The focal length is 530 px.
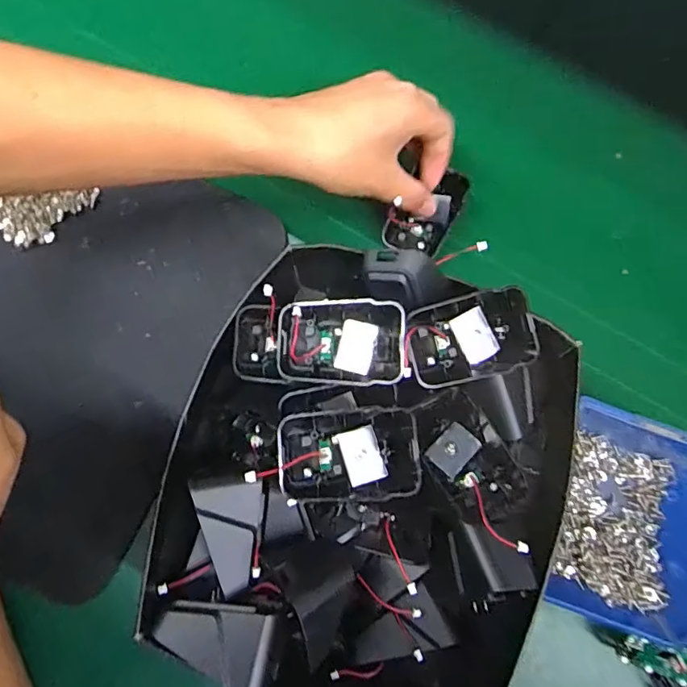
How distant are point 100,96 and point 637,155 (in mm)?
391

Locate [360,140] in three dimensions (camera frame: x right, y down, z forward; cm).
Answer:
(1.0, -12.3, 32.0)

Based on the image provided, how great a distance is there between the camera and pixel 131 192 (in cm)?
39.5

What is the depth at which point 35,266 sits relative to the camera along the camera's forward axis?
0.384 m

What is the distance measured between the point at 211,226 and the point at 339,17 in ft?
0.800

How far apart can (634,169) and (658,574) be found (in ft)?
0.987

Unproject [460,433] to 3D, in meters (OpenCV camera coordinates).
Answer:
(0.065, 0.050, 0.297)

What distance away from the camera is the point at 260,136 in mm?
305

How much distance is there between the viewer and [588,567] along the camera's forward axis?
0.333 metres

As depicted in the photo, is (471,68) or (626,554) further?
(471,68)

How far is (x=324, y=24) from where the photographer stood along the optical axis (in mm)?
488

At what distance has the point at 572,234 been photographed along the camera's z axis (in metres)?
0.429

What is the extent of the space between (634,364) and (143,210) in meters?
0.383

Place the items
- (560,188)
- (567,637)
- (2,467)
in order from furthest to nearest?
(560,188) > (567,637) > (2,467)

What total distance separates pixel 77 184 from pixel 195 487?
0.183 meters

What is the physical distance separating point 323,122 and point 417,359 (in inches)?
5.93

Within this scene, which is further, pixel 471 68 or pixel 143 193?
pixel 471 68

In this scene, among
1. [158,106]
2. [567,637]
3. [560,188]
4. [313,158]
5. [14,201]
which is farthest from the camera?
[560,188]

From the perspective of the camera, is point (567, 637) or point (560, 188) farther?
point (560, 188)

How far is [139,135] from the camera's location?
0.286m

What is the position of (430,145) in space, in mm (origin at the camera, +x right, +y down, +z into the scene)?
(59, -135, 362)

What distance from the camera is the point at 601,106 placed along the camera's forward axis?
427 mm

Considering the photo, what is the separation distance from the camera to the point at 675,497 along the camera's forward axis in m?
0.351
